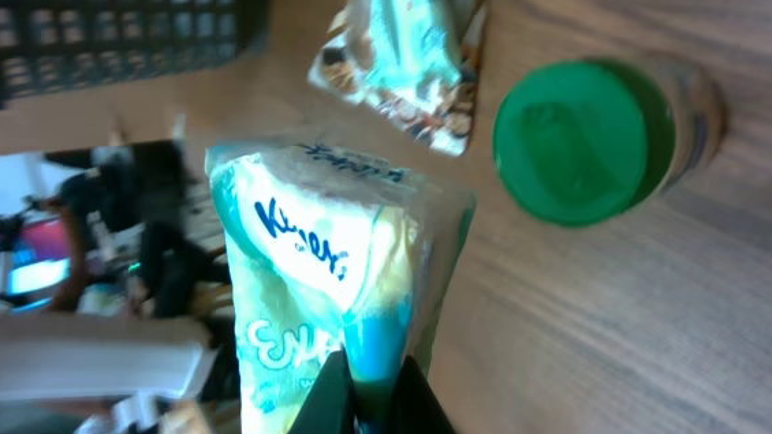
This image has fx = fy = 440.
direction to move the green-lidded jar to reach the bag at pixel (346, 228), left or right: left
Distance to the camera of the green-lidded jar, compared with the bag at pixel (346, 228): farther.
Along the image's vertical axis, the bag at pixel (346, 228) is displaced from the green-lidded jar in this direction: down.
